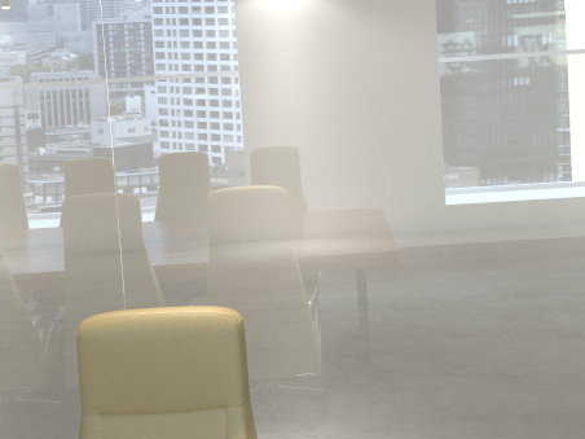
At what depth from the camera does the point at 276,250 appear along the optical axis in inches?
183

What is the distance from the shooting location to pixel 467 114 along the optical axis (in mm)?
4549

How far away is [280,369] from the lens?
4698 mm

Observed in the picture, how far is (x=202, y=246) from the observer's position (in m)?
4.64

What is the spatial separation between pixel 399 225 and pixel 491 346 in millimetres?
621

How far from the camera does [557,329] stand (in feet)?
15.2

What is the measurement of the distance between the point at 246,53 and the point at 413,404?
1.58 meters

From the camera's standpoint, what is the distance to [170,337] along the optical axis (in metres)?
2.94

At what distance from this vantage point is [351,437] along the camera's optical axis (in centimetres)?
473

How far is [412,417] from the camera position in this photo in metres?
4.71

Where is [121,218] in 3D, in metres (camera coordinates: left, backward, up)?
(0.69, -4.64, 0.01)

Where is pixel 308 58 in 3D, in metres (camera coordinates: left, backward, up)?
(-0.06, -4.54, 0.64)

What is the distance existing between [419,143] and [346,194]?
36 centimetres

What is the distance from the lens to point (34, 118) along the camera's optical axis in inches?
181

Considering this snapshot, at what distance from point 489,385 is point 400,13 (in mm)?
1547

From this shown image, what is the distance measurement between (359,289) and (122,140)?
1.12 metres

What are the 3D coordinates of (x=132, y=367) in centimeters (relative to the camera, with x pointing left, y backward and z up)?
(41, -295, -38)

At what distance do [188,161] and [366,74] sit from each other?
0.79 m
